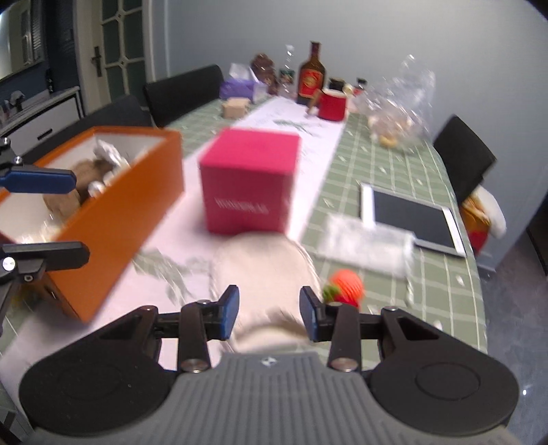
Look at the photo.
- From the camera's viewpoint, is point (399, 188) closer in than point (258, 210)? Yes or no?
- no
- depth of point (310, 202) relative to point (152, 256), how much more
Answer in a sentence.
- From the camera, point (310, 202) is more distant than point (152, 256) by 10.8 cm.
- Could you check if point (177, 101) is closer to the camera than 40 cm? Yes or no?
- no
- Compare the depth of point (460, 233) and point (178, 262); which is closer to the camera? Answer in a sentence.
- Between point (178, 262) and point (460, 233), the nearer to the camera turns out to be point (178, 262).
